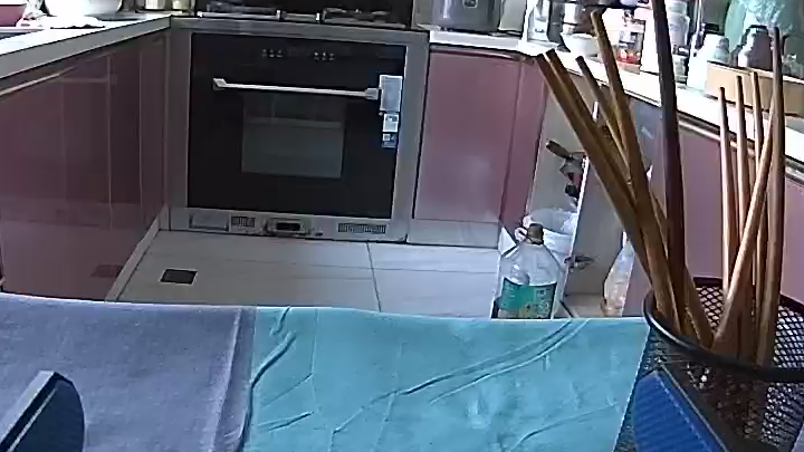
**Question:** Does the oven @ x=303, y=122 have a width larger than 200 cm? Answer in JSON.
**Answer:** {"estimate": false}

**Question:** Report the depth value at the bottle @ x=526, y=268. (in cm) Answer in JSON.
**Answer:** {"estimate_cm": 182}

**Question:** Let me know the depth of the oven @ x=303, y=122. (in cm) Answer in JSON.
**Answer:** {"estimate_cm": 242}

